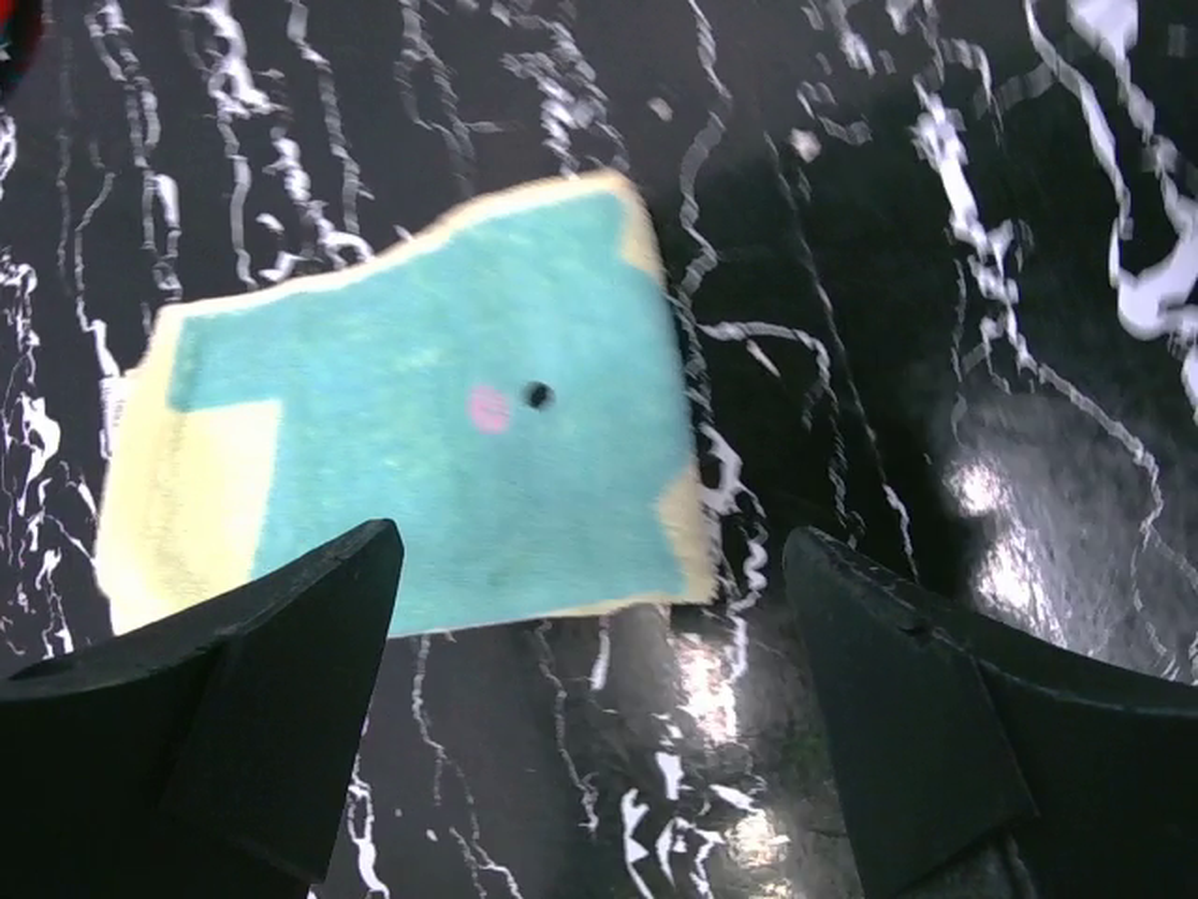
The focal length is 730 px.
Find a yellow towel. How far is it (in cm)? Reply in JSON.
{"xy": [412, 422], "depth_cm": 24.5}
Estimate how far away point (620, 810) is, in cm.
22.8
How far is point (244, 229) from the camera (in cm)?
30.0
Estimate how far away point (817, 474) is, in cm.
21.1
